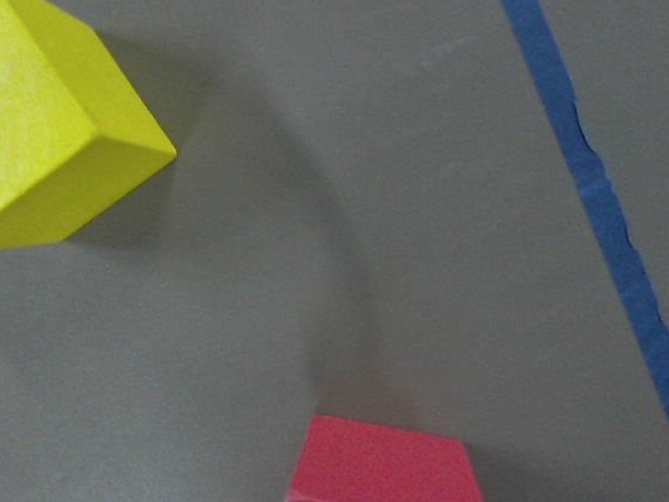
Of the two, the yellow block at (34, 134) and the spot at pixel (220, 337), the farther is the spot at pixel (220, 337).
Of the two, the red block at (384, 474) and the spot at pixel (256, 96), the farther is the spot at pixel (256, 96).
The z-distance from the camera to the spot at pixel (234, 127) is 17 cm.
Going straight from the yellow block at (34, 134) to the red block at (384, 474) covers 12 cm.
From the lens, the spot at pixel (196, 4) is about 17 cm away.
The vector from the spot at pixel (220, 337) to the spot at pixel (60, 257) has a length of 6 cm.
